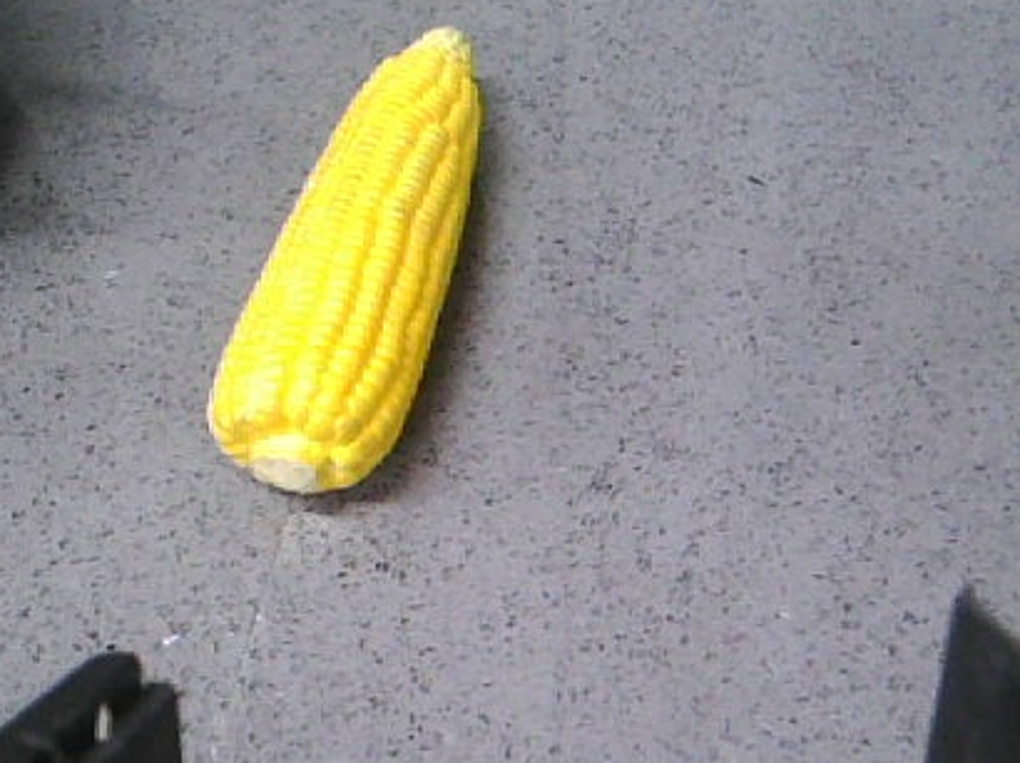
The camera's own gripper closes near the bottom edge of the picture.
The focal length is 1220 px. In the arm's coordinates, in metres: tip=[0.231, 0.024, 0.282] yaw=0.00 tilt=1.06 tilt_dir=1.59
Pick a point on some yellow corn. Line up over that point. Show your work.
Yellow corn: pixel (319, 374)
Where the gripper would land: below the picture
Gap right in the picture ≈ -0.061 m
Gap up in the picture ≈ 0.153 m
Picture right, in the arm's axes = (cos(yaw), sin(yaw)) = (cos(0.00), sin(0.00)) = (1.000, 0.000)
Picture up, in the arm's axes = (-sin(yaw), cos(yaw)) = (0.000, 1.000)
Move = gap right × picture right + gap up × picture up = -0.061 × (1.000, 0.000) + 0.153 × (0.000, 1.000) = (-0.061, 0.153) m
New position = tip + move = (0.231, 0.024) + (-0.061, 0.153) = (0.170, 0.177) m
Length of the move = √((-0.061)² + 0.153²) = 0.165 m
Lined up already (within 0.02 m)? 0.165 ≥ 0.02, so no
